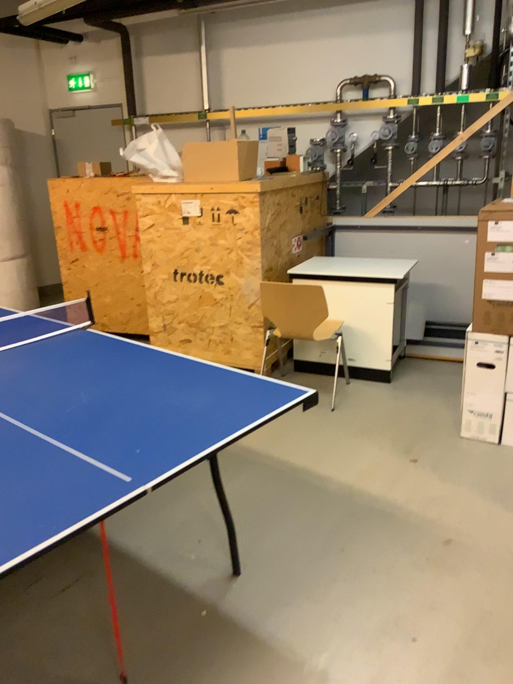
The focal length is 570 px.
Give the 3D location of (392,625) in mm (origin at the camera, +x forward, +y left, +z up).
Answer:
(1919, -465, -984)

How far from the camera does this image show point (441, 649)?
5.97 ft

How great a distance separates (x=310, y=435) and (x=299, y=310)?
2.47 feet

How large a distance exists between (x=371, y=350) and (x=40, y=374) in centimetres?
234

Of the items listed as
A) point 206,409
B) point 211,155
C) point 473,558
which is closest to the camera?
point 206,409

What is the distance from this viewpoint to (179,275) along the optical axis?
4109 millimetres

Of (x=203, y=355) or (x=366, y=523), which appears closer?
(x=366, y=523)

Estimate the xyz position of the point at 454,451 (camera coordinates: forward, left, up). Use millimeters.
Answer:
(2984, -1047, -616)

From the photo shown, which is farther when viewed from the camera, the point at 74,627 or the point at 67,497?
the point at 74,627

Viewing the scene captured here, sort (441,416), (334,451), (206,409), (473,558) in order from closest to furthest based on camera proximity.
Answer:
(206,409)
(473,558)
(334,451)
(441,416)

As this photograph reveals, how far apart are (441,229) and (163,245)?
7.56ft

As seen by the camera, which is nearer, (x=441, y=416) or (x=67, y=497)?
(x=67, y=497)

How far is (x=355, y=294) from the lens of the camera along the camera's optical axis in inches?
152

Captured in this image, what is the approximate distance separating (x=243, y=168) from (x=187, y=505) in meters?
2.45

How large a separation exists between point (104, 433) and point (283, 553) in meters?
1.00

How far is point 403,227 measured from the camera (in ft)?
15.8

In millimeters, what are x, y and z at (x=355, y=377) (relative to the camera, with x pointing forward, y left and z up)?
(4066, -717, -303)

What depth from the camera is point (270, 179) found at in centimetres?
403

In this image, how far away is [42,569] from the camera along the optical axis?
2.23 m

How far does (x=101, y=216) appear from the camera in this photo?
4828 mm

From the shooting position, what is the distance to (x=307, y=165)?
4.74m

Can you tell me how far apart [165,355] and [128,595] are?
920mm

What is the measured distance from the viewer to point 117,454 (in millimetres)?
1583
